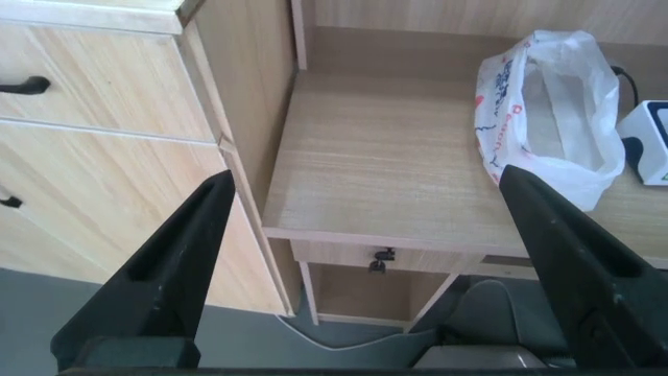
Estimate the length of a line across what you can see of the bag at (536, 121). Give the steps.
Actual size ≈ 19.8 cm
Edges: (475, 121), (615, 121)
Size in pixels = 615 − 475 = 140 px
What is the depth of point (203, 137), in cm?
38.7
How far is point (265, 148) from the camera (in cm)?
53.2
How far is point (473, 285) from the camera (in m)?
1.15
